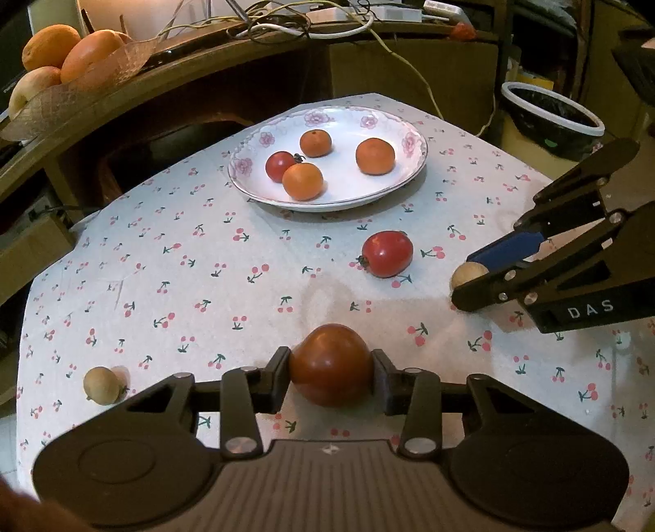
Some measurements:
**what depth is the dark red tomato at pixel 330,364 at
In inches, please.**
5.0in

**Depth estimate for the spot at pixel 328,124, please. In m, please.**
0.309m

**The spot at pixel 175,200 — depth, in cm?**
28.7cm

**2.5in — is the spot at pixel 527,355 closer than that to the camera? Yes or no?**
No

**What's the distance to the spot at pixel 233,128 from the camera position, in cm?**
38.8cm

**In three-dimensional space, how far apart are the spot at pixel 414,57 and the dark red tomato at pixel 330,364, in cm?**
51.0cm

